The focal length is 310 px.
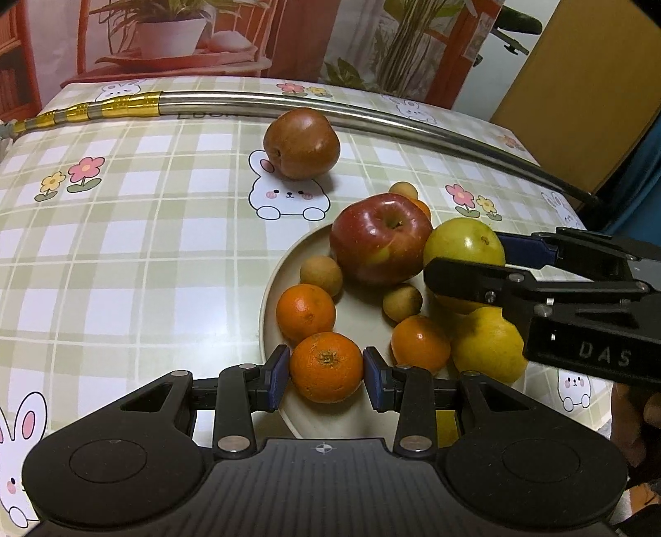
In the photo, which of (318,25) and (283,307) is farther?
(318,25)

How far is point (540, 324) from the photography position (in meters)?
0.087

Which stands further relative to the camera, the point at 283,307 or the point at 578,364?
the point at 283,307

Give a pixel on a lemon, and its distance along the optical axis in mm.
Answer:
(488, 346), 164 mm

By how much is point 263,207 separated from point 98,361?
0.173 m

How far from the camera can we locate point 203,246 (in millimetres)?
215

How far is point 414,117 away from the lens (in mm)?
430

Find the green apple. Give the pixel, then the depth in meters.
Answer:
[463, 243], 0.146 meters

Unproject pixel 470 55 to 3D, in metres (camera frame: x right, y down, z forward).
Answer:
(0.373, -0.573, 0.571)

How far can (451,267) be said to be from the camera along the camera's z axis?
13.7 centimetres

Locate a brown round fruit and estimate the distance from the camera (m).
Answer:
(302,142), 0.236 m

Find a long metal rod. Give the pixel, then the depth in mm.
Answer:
[372, 112], 339 mm

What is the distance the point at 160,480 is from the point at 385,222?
177mm

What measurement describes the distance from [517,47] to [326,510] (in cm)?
115.2

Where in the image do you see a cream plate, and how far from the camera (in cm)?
(269, 297), 17.7 cm

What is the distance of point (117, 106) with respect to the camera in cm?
25.9

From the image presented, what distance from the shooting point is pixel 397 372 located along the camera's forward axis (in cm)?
11.0

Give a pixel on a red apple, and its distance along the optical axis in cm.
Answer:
[379,237], 18.1 cm

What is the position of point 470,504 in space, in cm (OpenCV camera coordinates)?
(2.6, 4.0, 4.0)

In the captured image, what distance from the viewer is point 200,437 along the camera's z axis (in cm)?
14.7

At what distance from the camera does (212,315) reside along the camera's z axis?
190 mm

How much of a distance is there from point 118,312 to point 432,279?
0.192 metres

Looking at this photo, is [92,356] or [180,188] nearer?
[92,356]
